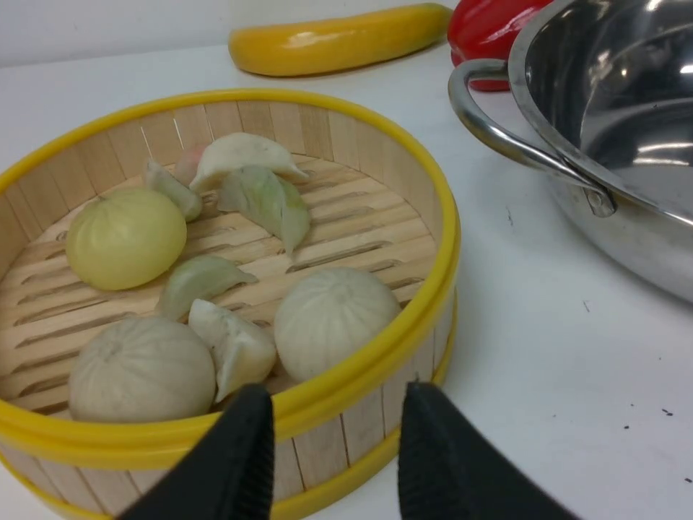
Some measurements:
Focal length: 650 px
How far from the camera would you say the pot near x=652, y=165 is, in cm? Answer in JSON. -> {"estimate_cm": 38.1}
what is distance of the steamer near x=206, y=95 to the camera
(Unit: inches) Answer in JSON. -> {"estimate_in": 14.3}
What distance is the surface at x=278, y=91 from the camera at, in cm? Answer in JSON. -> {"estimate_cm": 36.5}
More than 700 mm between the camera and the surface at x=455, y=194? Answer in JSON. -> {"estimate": false}
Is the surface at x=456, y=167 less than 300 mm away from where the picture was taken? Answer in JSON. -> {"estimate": false}
